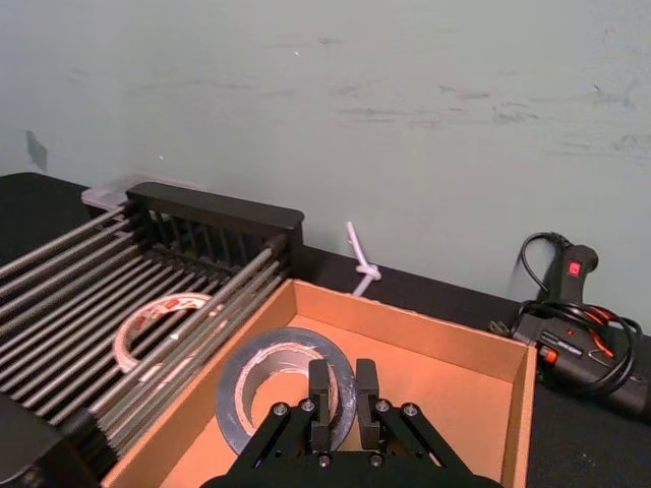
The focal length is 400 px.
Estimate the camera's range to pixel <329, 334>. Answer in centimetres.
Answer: 35.0 cm.
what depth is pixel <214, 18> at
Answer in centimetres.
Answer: 40.0 cm.
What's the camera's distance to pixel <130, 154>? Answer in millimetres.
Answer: 585 mm.
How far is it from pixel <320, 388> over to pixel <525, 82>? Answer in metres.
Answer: 0.267 m.
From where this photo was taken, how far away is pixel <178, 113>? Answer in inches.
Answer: 19.4 in.
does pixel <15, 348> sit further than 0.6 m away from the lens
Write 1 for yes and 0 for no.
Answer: 0
